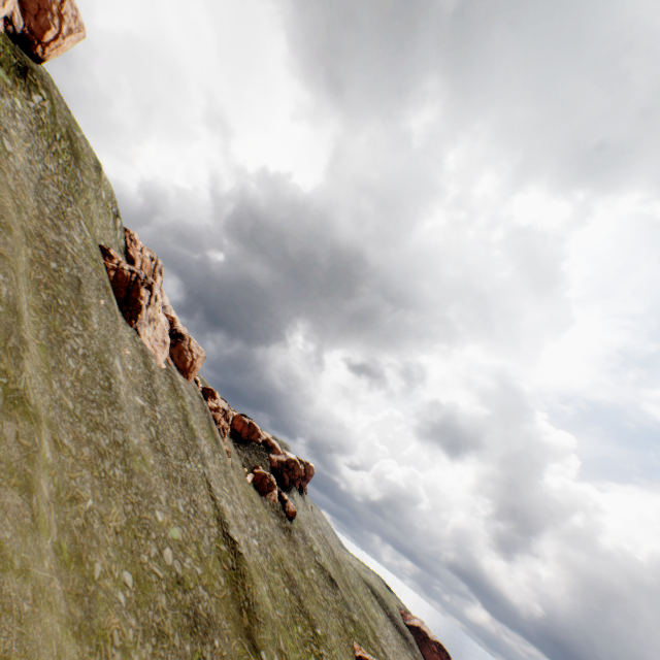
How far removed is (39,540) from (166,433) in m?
24.5

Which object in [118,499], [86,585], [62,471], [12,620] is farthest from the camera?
[118,499]

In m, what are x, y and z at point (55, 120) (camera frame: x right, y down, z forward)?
(-33.78, -25.80, 40.56)

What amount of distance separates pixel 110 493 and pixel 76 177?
41.2m

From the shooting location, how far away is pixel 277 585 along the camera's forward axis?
151ft

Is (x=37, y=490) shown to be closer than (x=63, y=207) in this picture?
Yes

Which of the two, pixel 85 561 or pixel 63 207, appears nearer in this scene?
pixel 85 561

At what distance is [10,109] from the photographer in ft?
108

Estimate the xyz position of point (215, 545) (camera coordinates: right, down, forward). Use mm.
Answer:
(-12206, 22825, 35031)

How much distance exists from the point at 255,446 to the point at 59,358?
2257 inches

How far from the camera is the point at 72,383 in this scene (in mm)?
25109

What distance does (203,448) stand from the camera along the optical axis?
151 ft

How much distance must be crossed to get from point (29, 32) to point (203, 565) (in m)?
63.4

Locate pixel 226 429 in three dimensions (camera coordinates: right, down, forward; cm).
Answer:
(-1903, 1827, 6059)

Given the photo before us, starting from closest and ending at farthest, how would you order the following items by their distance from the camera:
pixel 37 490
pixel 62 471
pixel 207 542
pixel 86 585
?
pixel 37 490 → pixel 86 585 → pixel 62 471 → pixel 207 542

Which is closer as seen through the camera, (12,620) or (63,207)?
(12,620)

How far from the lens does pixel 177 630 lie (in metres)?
23.9

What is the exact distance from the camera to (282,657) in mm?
68375

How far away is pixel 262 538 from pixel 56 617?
140 ft

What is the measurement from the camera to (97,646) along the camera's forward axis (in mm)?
16859

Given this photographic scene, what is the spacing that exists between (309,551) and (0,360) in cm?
6836

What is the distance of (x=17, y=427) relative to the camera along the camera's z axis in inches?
584

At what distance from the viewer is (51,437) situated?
19562mm
